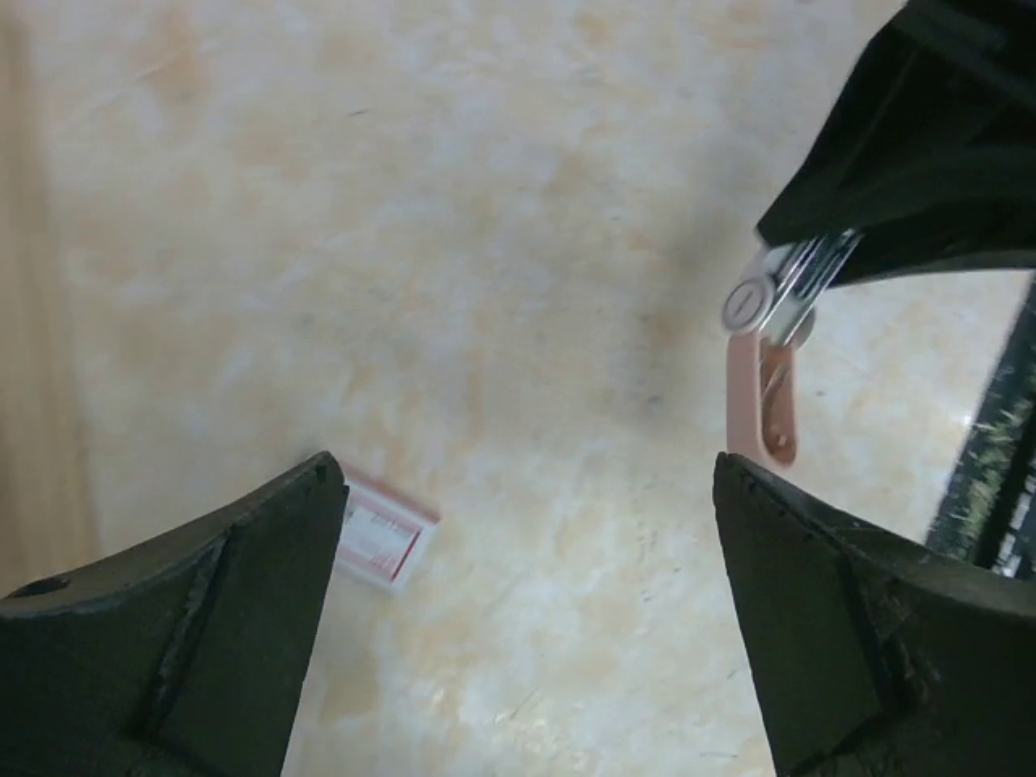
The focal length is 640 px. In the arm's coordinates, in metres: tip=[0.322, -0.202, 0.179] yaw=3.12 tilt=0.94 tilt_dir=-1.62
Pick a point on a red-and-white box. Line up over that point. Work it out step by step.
Red-and-white box: pixel (386, 526)
Spot straight below the gripper: (521, 452)
Error right in the image ~ -0.063 m
Error up in the image ~ -0.034 m
Image right, in the arm's axes = (cos(yaw), sin(yaw)) = (cos(3.12), sin(3.12)) = (-1.000, 0.022)
Image up, in the arm's axes = (-sin(yaw), cos(yaw)) = (-0.022, -1.000)
Move = error right * image right + error up * image up = -0.063 * (-1.000, 0.022) + (-0.034) * (-0.022, -1.000) = (0.064, 0.033) m
Goal = tip + move = (0.322, -0.202) + (0.064, 0.033) = (0.386, -0.169) m
Length of the move = sqrt(0.064**2 + 0.033**2) = 0.072 m
Lined up to begin with (within 0.02 m)? 0.072 >= 0.02, so no
